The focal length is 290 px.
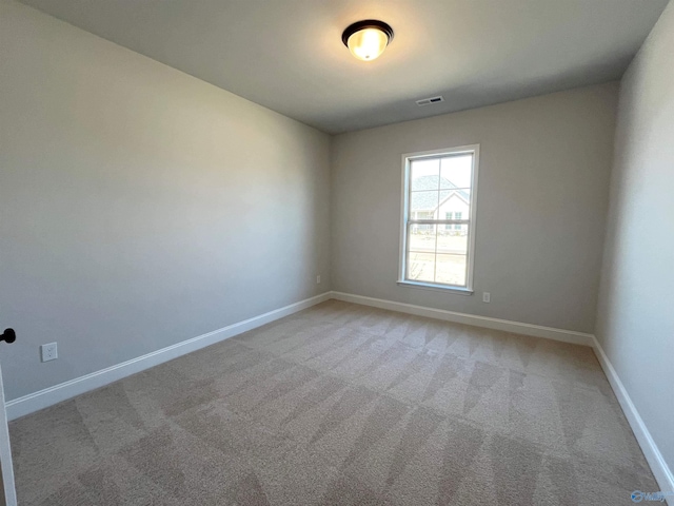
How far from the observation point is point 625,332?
7.05 ft

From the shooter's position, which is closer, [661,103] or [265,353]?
[661,103]

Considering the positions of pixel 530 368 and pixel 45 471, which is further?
pixel 530 368

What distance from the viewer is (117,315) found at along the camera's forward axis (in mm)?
2338

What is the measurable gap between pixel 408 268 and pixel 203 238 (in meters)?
2.68

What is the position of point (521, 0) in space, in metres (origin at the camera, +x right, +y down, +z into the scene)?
(1.12, -1.53, 1.75)

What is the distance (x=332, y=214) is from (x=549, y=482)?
151 inches

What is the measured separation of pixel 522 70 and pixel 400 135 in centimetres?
158

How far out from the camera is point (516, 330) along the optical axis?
11.0ft

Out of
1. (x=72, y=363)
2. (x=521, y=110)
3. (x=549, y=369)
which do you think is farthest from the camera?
(x=521, y=110)

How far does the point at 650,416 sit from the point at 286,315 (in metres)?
3.33

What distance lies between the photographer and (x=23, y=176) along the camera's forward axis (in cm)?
187

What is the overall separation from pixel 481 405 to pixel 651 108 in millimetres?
2331

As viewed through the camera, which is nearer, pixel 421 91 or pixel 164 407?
pixel 164 407

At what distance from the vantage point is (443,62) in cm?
243

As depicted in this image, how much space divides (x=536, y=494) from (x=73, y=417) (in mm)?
2725

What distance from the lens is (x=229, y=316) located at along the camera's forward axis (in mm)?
3189

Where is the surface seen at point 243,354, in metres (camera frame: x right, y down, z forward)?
(-0.89, 0.98, 2.78)

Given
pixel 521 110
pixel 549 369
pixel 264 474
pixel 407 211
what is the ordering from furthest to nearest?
pixel 407 211, pixel 521 110, pixel 549 369, pixel 264 474

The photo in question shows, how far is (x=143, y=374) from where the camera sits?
7.94ft

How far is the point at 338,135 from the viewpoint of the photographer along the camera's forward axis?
14.7 feet

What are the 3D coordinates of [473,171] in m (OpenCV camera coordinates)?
(1.64, -0.98, 3.49)

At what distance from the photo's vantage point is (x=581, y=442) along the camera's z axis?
171 cm
